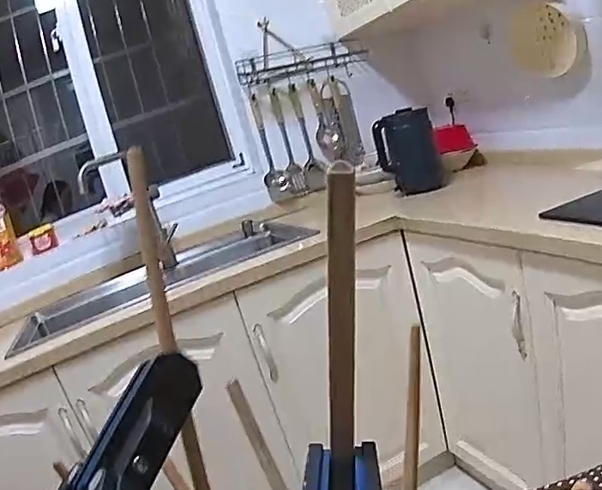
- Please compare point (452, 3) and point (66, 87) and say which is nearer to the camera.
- point (452, 3)
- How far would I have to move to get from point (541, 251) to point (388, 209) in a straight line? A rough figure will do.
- around 0.5 metres
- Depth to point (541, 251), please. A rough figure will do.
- around 0.7 metres
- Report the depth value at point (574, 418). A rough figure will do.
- around 0.7 metres
